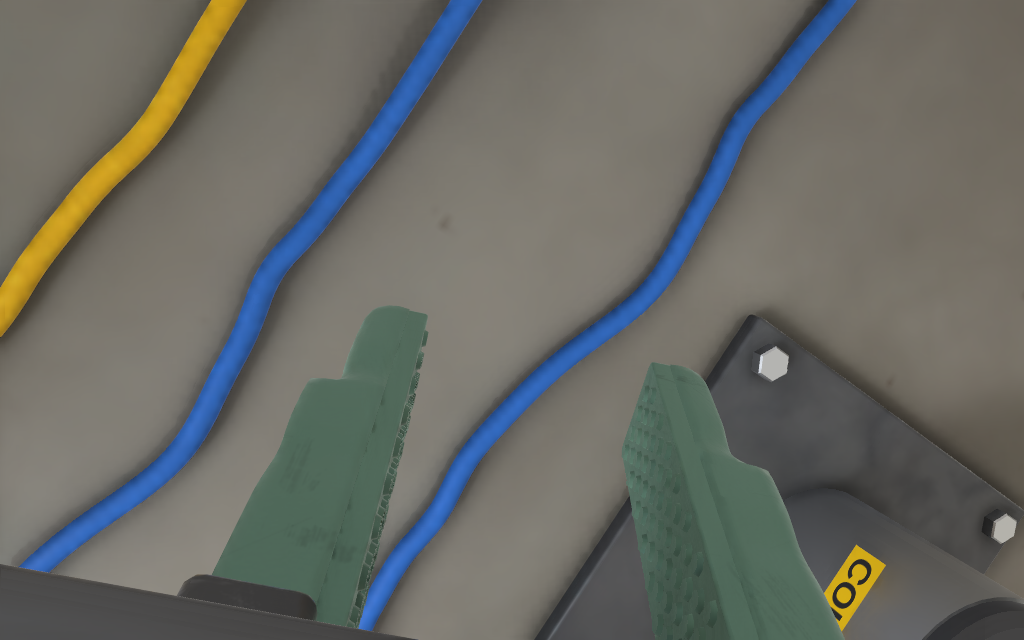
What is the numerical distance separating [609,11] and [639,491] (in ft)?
0.541

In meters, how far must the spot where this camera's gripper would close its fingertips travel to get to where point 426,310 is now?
0.104

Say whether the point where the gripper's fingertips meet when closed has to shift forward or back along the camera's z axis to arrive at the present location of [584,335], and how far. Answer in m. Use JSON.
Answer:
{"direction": "forward", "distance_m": 0.108}

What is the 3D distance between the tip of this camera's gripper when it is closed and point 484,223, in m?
0.107

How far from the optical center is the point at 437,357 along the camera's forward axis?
255 mm

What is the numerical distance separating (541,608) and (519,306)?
10.4 cm

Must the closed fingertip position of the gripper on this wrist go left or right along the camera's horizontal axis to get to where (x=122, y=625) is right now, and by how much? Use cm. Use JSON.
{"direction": "left", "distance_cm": 3.0}

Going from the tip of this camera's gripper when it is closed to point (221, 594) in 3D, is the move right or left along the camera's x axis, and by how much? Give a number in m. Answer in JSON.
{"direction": "left", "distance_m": 0.029}

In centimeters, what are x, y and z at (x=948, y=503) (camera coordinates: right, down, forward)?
(16.0, 6.7, 30.6)

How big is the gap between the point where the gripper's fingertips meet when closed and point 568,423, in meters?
0.121

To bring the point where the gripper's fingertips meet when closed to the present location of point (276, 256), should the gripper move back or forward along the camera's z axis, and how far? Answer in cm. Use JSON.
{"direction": "forward", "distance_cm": 7.9}

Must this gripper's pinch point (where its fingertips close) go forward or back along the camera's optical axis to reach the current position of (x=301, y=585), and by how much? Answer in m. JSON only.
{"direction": "back", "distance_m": 0.070}

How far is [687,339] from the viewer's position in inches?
10.84

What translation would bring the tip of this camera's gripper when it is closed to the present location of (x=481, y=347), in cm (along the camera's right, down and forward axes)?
(-1.2, -0.3, 10.6)

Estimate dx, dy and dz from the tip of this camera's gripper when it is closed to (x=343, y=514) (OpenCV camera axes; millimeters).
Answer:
(-22, 10, -59)

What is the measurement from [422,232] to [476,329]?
0.112ft

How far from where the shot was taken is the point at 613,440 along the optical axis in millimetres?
275

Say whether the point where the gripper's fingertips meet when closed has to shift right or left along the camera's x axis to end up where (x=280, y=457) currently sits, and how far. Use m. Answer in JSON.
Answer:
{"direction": "left", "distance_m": 0.031}

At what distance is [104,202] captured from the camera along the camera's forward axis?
0.224 metres

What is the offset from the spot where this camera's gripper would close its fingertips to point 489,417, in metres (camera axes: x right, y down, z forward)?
(-0.010, 0.019, 0.107)
